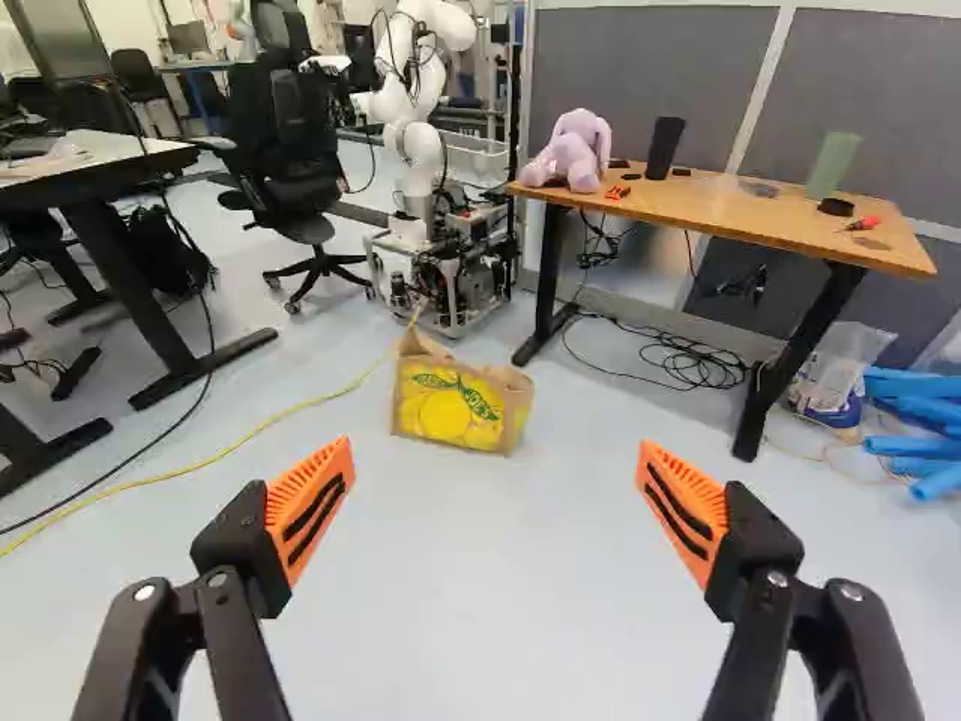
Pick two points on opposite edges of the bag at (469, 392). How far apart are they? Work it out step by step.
Real size ~ 43.0 cm
Edges: (396, 379), (531, 404)
Size in pixels = sqrt((531 - 396)**2 + (404 - 379)**2) = 137 px
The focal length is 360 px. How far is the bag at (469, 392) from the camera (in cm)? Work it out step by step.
Depth = focal length * real size / size in pixels = 360 * 43.0 / 137 = 113.0 cm
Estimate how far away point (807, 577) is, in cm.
90.2
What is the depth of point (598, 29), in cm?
124.9
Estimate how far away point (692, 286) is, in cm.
155.8
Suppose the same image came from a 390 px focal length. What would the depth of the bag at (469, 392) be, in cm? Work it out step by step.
Depth = focal length * real size / size in pixels = 390 * 43.0 / 137 = 122.4 cm
